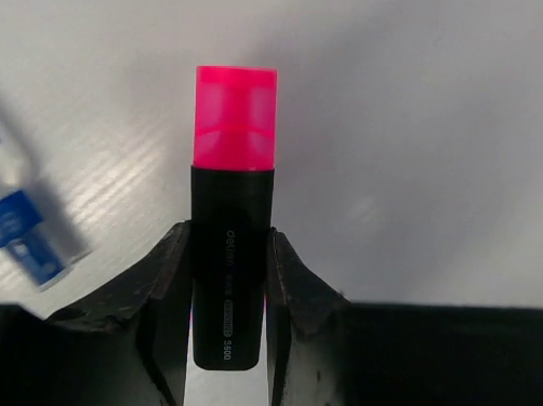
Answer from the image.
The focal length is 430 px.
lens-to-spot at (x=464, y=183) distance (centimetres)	21.2
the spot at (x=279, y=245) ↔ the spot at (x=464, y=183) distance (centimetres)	13.0
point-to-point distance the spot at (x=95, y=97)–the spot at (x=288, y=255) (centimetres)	11.9
